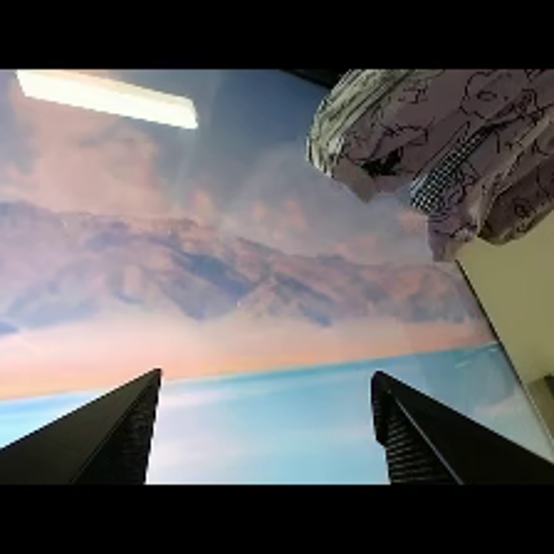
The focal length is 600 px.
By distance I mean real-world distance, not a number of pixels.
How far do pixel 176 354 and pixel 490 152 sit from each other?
57.7cm

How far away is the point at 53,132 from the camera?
625mm

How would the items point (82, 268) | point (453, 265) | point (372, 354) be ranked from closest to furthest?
point (82, 268), point (372, 354), point (453, 265)

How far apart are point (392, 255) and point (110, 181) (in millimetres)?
475

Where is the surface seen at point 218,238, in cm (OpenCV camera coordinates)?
(-4.6, -5.7, 70.3)

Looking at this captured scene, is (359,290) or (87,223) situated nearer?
(87,223)

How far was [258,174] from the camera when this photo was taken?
830mm

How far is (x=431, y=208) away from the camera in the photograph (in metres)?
0.963

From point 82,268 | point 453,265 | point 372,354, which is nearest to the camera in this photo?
point 82,268

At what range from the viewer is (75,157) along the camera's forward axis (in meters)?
0.626

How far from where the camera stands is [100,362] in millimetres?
519

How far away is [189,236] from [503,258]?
2.443 feet

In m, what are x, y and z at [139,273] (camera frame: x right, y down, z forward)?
(-0.119, -0.014, 0.599)

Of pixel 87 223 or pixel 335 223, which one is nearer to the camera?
pixel 87 223

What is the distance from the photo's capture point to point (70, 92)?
2.200 ft

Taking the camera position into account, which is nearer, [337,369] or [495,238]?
[337,369]

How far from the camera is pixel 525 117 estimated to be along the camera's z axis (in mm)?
823

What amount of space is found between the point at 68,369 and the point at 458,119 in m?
0.642

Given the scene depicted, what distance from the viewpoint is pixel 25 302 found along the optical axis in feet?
1.655

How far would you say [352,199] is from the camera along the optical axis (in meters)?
0.954

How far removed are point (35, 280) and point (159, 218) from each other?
0.579ft

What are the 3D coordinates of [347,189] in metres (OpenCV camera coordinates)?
(0.145, -0.159, 0.966)

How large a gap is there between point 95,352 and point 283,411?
0.686 feet
